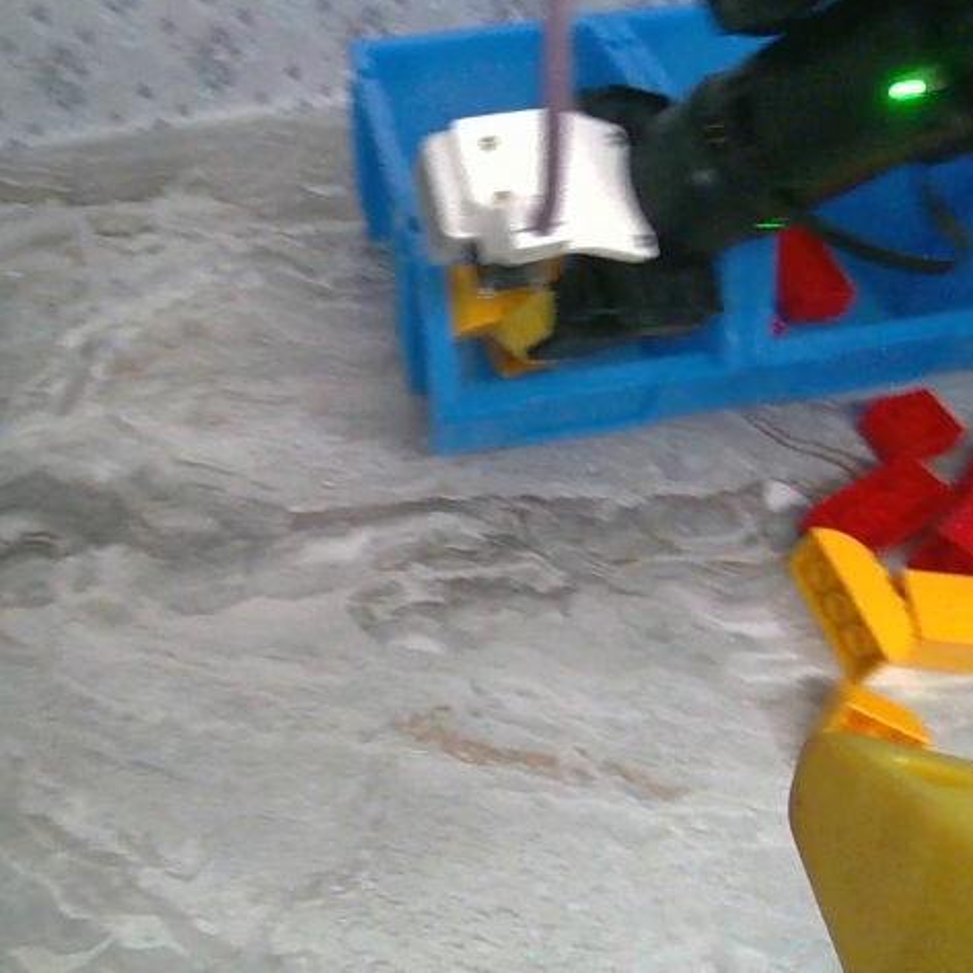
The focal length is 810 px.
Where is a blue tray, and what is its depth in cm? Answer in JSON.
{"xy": [912, 326], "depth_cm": 39.5}
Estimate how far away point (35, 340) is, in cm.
49.1
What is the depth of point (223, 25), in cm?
59.4
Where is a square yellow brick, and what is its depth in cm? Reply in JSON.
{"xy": [963, 622], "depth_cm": 33.2}
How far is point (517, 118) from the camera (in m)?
0.279
